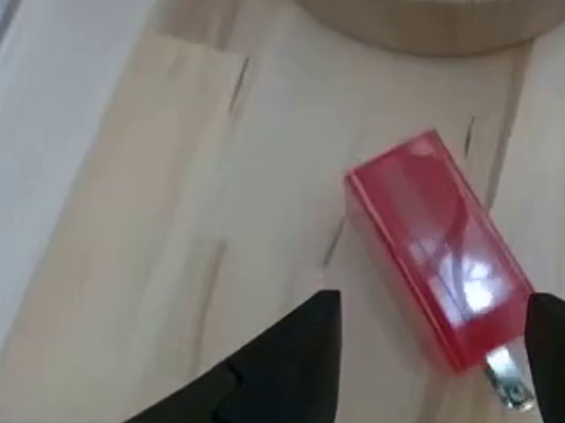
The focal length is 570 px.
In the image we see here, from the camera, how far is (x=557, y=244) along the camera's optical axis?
176mm

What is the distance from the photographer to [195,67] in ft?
0.68

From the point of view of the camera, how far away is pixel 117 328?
0.19m

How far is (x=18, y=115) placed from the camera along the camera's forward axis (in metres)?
0.21

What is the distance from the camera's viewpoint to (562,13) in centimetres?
18.5

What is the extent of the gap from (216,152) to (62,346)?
0.08 metres

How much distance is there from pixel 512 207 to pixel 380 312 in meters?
0.06

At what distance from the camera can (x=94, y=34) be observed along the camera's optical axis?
0.21 meters

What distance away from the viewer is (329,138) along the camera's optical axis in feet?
0.64

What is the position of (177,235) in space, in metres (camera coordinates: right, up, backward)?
(-0.033, -0.008, -0.193)

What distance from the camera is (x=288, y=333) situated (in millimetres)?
85

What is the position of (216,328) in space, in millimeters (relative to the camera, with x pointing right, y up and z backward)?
(-20, -37, -184)

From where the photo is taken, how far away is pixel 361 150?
0.19 metres

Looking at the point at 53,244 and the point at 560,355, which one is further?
the point at 53,244

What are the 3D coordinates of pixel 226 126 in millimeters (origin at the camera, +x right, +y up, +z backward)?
(-18, 29, -201)

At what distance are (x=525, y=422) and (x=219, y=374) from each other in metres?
0.13

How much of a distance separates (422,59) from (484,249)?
0.09 meters

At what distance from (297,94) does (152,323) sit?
89mm

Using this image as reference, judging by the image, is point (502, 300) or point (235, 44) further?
point (235, 44)

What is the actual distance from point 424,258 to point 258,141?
0.272 ft

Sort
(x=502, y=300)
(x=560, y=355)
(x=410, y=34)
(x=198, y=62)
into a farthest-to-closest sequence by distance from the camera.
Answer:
(x=198, y=62)
(x=410, y=34)
(x=502, y=300)
(x=560, y=355)

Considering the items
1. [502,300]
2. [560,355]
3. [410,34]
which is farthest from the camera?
[410,34]

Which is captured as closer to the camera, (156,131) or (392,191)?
(392,191)
